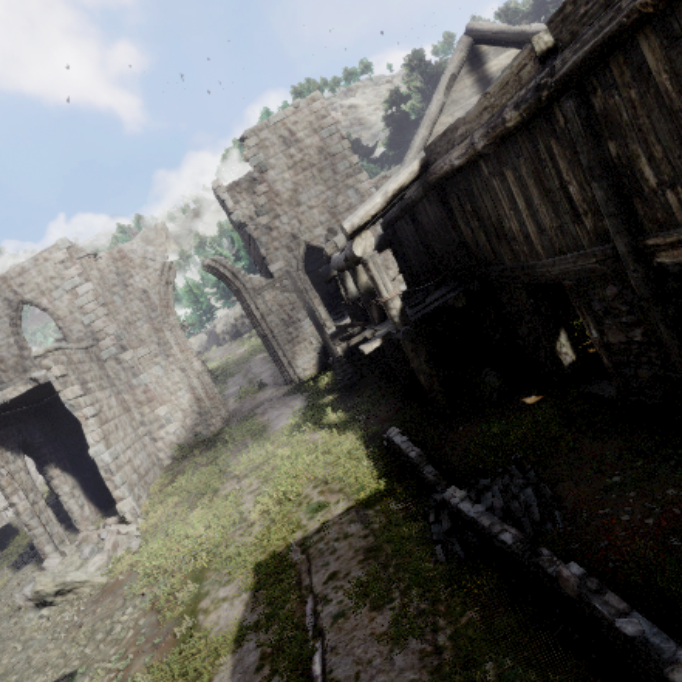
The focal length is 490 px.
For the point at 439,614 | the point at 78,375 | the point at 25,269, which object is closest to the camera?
the point at 439,614

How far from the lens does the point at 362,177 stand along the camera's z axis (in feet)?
75.2

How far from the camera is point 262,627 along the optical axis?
7.65m

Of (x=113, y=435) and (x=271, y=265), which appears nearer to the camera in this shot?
(x=113, y=435)

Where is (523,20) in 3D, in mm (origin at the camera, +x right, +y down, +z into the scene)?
(22469, -40247, 65111)

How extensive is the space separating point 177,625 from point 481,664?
623 centimetres

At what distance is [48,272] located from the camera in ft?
66.2

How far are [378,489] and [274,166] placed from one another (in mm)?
16869

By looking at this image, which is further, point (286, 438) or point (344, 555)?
point (286, 438)

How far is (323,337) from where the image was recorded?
17.8 m

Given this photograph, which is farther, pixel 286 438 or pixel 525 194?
pixel 286 438

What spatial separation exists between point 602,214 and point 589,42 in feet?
7.10

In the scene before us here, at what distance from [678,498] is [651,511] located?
34 cm

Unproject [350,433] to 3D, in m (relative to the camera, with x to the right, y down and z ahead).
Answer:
(0.18, 2.56, 13.73)

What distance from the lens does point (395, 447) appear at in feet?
34.4

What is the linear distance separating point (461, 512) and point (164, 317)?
56.9ft

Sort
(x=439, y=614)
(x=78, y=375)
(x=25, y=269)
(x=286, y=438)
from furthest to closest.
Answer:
(x=25, y=269) → (x=78, y=375) → (x=286, y=438) → (x=439, y=614)

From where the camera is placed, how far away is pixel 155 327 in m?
21.3

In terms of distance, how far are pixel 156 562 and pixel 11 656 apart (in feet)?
14.6

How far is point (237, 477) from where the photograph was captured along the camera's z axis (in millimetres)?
14699

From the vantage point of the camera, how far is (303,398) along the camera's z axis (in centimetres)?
1935

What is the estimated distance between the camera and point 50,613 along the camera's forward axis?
496 inches

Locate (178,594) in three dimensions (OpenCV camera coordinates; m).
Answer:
(-3.38, 5.21, 9.85)
